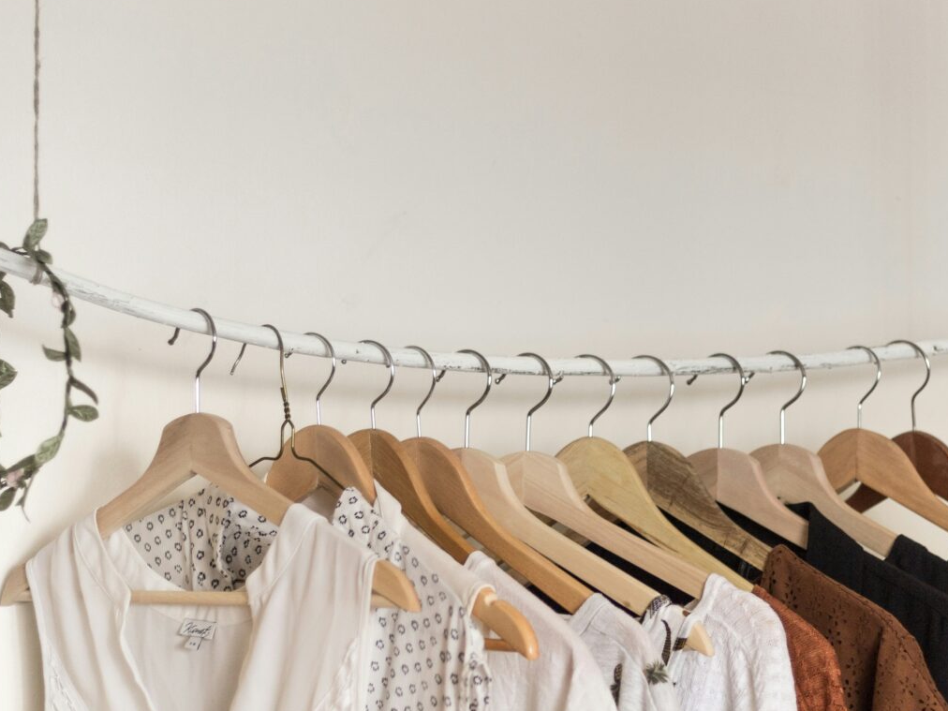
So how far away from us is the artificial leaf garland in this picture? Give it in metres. 2.00 m
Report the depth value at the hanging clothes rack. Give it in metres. 2.27 m
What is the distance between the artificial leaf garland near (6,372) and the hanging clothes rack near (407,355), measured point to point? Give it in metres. 0.45 m
